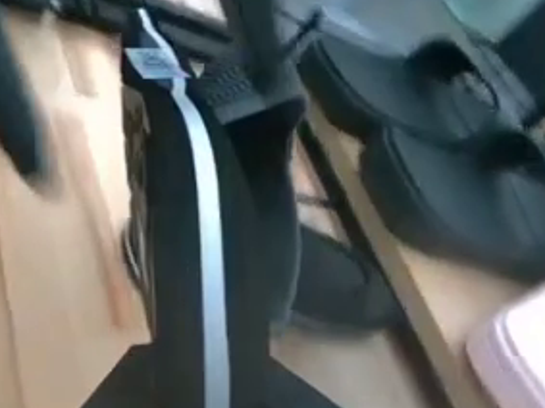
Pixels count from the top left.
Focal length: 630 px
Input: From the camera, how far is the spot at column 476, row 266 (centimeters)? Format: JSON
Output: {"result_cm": 43.3}
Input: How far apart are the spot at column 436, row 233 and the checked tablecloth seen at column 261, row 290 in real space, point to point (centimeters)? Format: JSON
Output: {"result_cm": null}
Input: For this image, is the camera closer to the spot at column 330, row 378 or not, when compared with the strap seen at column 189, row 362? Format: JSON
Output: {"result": false}
